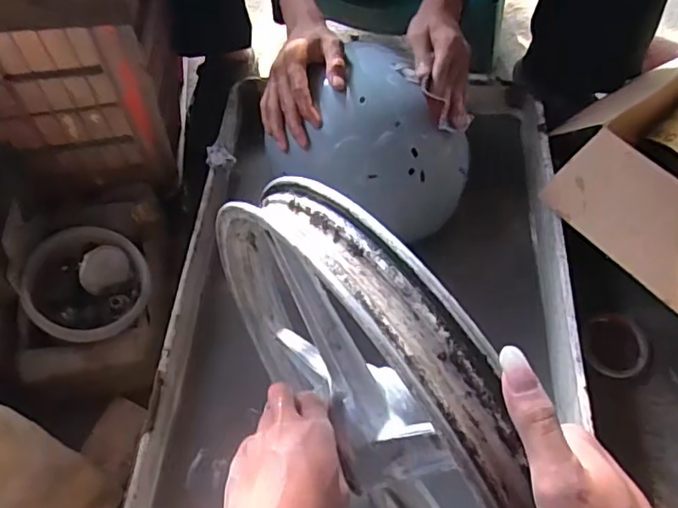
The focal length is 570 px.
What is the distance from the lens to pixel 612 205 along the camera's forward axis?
2.347 feet

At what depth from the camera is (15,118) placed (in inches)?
30.35

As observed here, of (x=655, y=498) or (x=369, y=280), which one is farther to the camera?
(x=655, y=498)

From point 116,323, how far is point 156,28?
432mm

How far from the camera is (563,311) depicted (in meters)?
0.69

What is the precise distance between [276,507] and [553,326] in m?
0.48

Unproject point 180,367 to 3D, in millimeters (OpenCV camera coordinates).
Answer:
(-196, 141, 698)

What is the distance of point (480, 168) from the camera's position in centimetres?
90.9

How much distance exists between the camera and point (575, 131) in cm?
80.3

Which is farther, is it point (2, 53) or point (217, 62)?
point (217, 62)

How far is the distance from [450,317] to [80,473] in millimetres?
527

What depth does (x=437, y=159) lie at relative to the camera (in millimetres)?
705

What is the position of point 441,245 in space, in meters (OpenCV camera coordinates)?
(0.154, -0.012, 0.872)

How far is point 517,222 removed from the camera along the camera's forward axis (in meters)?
0.85

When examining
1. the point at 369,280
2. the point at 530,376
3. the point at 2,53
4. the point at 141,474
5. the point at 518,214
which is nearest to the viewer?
the point at 530,376

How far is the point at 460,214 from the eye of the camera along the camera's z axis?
88.7cm

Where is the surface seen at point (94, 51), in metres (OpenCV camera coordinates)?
(-0.304, -0.252, 0.698)

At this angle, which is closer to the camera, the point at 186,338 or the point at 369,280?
the point at 369,280

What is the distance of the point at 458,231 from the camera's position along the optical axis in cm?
87.6

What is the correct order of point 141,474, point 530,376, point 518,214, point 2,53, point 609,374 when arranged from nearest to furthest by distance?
point 530,376
point 141,474
point 2,53
point 609,374
point 518,214

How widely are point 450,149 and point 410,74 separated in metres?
0.10

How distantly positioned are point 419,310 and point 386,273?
3.0 centimetres

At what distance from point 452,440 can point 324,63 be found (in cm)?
50.6
